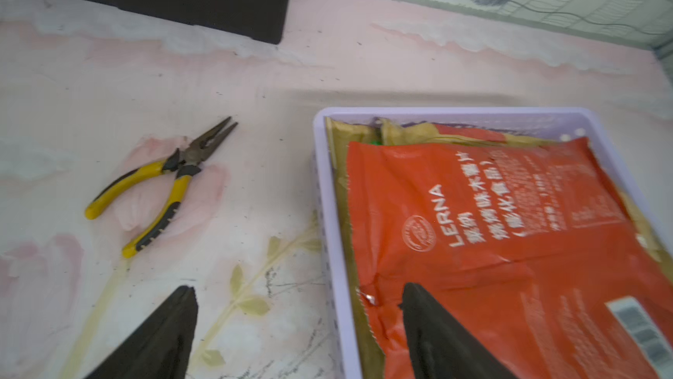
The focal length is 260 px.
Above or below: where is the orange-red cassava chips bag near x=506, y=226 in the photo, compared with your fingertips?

In the photo, the orange-red cassava chips bag near x=506, y=226 is above the fingertips.

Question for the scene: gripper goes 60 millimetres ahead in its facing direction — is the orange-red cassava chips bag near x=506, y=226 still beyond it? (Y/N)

Y.

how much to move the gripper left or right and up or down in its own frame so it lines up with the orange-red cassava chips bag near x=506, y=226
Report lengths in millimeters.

Go 166 millimetres to the right and 56 millimetres down.

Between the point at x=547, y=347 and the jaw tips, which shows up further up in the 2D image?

The jaw tips are further up in the 2D image.

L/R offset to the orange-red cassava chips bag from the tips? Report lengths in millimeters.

166 millimetres to the right, more or less.

